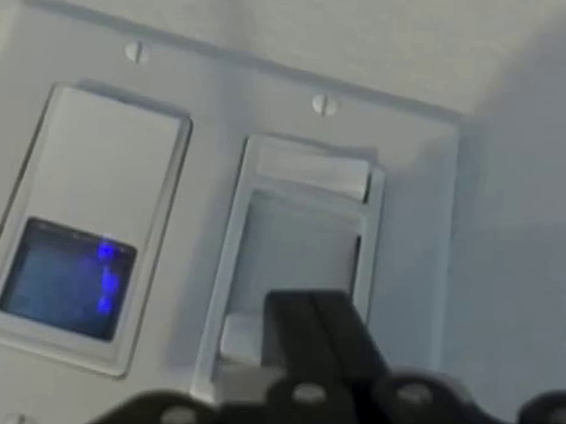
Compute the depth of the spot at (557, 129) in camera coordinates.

255 mm or so.

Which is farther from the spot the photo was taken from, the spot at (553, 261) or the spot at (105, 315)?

The spot at (553, 261).

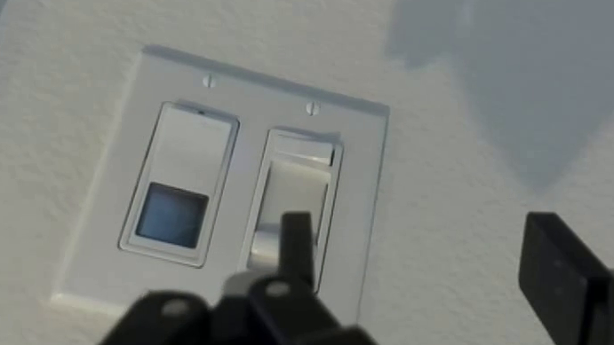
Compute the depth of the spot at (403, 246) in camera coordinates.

278 mm or so.

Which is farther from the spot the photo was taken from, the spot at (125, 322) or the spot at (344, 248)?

The spot at (344, 248).

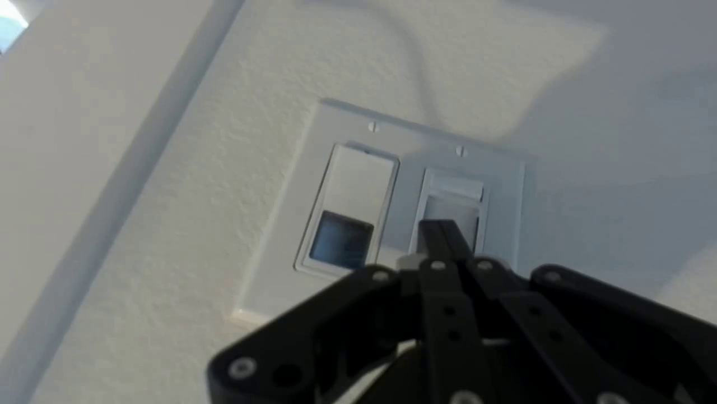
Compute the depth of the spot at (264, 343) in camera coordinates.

92 mm or so.

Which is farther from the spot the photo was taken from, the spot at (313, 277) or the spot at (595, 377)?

The spot at (313, 277).

